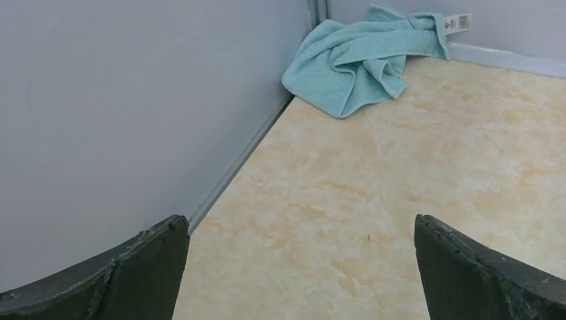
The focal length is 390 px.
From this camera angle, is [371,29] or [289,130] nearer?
[289,130]

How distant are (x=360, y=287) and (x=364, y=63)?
1.214 feet

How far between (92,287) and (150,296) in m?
0.031

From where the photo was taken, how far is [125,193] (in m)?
0.453

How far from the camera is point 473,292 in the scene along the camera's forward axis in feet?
0.312

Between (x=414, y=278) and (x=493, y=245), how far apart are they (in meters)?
0.102

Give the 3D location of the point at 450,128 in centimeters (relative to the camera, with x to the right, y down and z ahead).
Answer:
(24.3, -4.6, 55.7)

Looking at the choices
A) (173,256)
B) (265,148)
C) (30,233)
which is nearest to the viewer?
(173,256)

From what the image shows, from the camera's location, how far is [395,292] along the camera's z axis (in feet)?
1.354

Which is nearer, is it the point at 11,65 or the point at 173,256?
the point at 173,256

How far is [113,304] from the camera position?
9.2 centimetres

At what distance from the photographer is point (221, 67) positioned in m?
0.549

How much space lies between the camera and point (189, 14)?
0.470 meters

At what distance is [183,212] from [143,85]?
0.189 m

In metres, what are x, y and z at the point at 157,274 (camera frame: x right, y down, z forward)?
(-0.038, 0.035, 0.119)

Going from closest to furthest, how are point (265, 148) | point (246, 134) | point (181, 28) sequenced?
point (181, 28) < point (265, 148) < point (246, 134)

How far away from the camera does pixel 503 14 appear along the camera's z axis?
608mm

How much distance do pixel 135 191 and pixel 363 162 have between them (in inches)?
11.66

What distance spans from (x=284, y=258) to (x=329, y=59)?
36.4cm

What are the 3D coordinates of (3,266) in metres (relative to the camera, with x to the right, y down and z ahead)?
(-0.247, 0.094, 0.351)

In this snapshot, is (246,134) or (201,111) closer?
(201,111)

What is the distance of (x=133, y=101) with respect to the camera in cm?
43.2

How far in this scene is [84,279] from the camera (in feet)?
0.283
